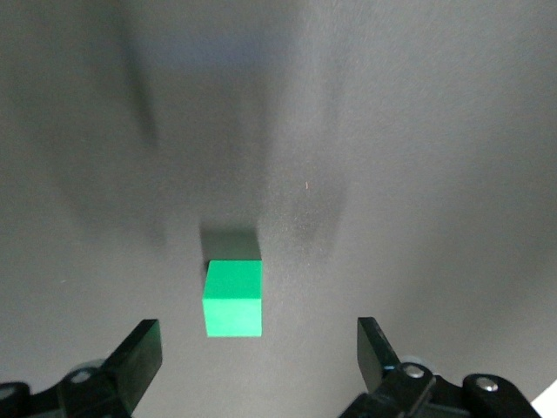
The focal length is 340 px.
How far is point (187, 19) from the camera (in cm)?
14.6
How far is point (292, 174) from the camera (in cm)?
19.0
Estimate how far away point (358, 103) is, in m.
0.169
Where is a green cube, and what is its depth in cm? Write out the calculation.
Pixel: (232, 311)
Edges: (232, 260), (232, 336)
Apparent span = 336 - 260 = 76 px
Actual span ≈ 4.7 cm
Depth = focal length × actual span / apparent span = 340 × 4.7 / 76 = 21.0 cm
